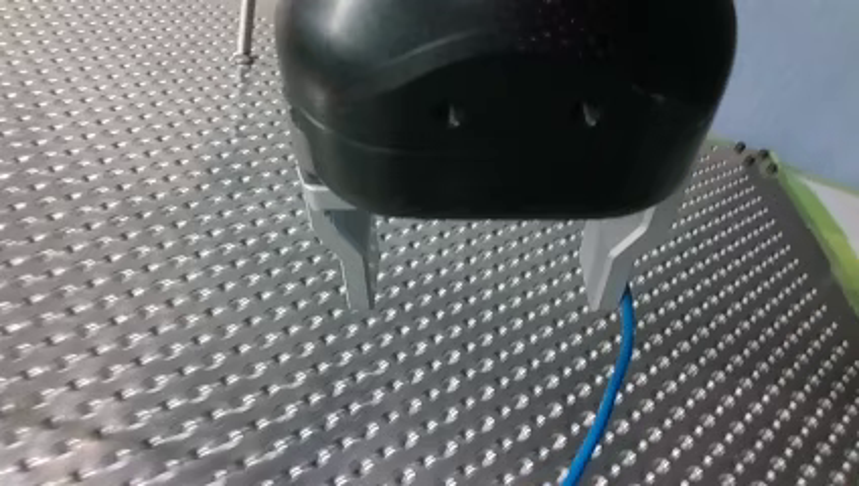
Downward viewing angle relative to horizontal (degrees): 38
